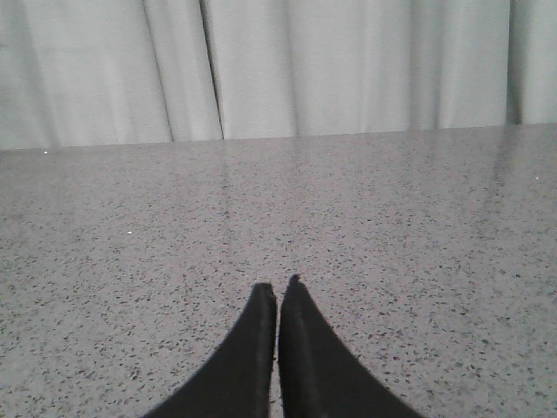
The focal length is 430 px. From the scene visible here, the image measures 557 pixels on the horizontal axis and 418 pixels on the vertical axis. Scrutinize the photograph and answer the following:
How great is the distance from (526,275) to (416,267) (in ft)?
0.220

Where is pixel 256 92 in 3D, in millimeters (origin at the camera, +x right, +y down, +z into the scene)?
(-31, -134, 580)

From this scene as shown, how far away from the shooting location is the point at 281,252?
1.042 feet

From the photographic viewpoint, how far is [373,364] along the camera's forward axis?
21.5cm

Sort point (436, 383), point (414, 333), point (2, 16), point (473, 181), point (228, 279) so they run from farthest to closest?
1. point (2, 16)
2. point (473, 181)
3. point (228, 279)
4. point (414, 333)
5. point (436, 383)

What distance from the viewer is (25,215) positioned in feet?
1.331

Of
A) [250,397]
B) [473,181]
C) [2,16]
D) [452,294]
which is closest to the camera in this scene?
[250,397]

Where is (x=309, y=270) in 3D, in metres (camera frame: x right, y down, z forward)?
(0.021, 0.054, 0.295)

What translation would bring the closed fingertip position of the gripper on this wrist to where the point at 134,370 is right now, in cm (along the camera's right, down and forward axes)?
(-7.3, 5.8, 10.4)

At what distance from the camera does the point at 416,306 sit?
25.5cm

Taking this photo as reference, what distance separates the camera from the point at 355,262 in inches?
11.86

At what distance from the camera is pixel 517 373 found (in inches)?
8.11

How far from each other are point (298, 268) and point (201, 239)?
9.0cm

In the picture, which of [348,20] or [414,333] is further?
[348,20]

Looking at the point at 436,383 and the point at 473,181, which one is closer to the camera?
the point at 436,383

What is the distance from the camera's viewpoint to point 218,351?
79 mm

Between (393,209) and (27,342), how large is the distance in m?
0.284

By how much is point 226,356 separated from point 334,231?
0.272m

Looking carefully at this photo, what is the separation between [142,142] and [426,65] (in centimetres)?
40.4

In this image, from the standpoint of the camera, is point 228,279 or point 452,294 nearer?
point 452,294

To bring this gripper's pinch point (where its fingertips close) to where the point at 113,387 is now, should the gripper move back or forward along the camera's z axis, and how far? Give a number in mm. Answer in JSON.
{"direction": "forward", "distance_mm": 94}

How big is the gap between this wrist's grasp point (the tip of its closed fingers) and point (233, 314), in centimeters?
14.8

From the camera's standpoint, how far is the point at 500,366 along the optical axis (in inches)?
8.28

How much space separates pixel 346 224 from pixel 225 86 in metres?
0.306

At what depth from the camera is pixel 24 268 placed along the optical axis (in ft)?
1.039

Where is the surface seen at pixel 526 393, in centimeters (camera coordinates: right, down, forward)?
(11.2, 9.1, 19.5)

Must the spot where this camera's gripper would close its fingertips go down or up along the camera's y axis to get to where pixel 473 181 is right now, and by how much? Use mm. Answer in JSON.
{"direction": "up", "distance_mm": 43}
